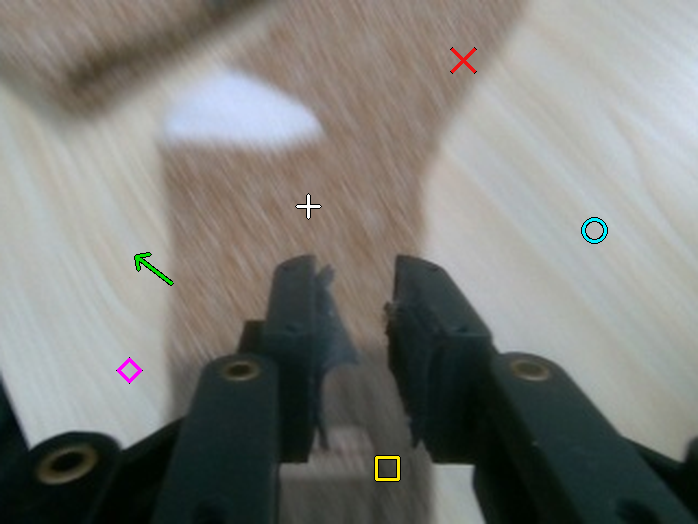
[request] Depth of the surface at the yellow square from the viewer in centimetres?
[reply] about 15.7 cm
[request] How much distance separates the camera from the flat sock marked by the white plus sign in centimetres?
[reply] about 19.1 cm
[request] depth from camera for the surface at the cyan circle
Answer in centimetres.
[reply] about 19.0 cm
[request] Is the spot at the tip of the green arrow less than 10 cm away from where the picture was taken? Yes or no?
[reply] no
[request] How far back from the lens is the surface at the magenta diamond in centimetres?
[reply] about 16.7 cm
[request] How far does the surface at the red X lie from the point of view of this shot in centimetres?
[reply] about 21.8 cm
